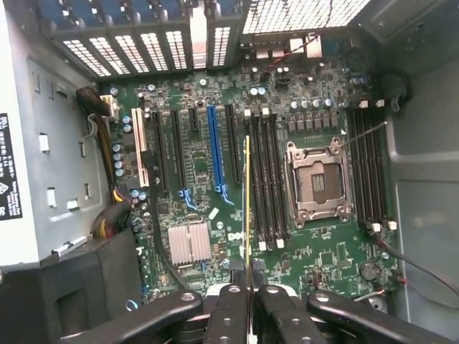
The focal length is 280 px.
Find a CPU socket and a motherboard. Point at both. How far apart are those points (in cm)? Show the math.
CPU socket: pixel (316, 171), depth ≈ 33.1 cm
Motherboard: pixel (295, 105), depth ≈ 32.5 cm
Difference across the image ≈ 8.0 cm
Depth difference = 33.1 - 32.5 = 0.6 cm
Total distance = sqrt(difference across the image^2 + depth difference^2) = sqrt(8.0^2 + 0.6^2) = 8.0 cm
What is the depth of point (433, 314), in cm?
30.0
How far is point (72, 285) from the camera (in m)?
0.185
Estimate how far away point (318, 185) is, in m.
0.332
